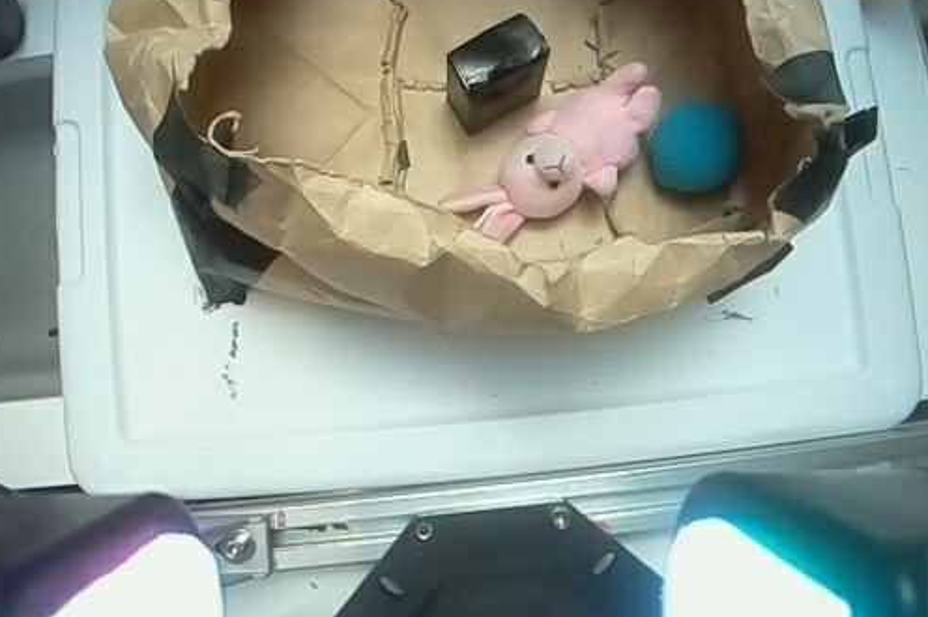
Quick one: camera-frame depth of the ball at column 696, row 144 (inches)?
The ball at column 696, row 144 sits 10.4 in from the camera.

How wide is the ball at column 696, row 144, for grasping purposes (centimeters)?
The ball at column 696, row 144 has a width of 3.9 cm.

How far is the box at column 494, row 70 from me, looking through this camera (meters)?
The distance from the camera to the box at column 494, row 70 is 0.261 m.

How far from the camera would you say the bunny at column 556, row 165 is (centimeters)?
From the lens, the bunny at column 556, row 165 is about 26.4 cm away.

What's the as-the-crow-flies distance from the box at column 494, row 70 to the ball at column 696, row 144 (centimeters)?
The actual distance between the box at column 494, row 70 and the ball at column 696, row 144 is close to 9.4 cm.

